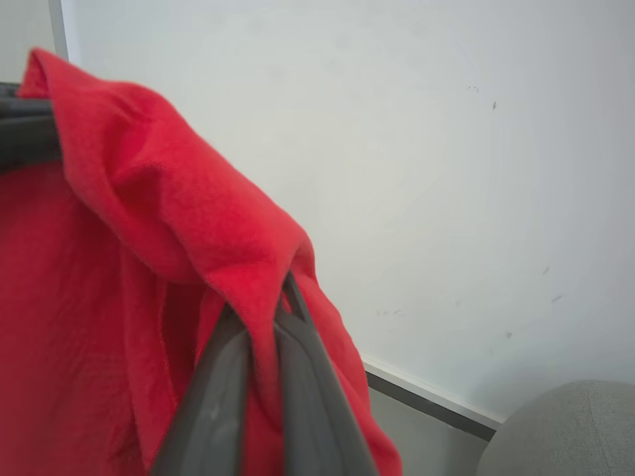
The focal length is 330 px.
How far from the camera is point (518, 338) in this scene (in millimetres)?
550

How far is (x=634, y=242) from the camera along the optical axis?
1.479 feet

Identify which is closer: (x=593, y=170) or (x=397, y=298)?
(x=593, y=170)

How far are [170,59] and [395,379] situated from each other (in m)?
0.837

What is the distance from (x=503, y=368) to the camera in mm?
575

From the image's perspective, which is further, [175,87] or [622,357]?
[175,87]

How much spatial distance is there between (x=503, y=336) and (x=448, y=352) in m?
0.098

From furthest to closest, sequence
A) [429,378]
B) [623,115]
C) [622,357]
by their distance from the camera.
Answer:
[429,378]
[622,357]
[623,115]

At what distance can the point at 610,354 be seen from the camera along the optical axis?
0.498m

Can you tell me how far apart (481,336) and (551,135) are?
1.077 ft

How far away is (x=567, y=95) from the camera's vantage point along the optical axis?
43.9 centimetres

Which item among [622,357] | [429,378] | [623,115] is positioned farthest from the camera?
[429,378]

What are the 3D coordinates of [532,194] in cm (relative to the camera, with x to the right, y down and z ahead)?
(30.0, -6.1, 48.7)

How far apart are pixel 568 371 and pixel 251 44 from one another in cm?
77.3

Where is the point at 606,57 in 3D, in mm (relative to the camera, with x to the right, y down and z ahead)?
(339, -212, 412)

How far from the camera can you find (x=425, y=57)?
0.493 metres

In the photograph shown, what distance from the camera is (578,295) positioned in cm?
49.7

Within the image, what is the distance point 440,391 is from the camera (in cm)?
64.2

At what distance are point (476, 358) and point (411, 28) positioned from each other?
21.49 inches

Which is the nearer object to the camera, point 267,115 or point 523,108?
point 523,108

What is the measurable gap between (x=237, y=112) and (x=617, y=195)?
2.028ft

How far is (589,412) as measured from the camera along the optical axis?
37.0cm

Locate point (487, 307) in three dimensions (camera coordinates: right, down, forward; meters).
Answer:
(0.281, 0.116, 0.558)
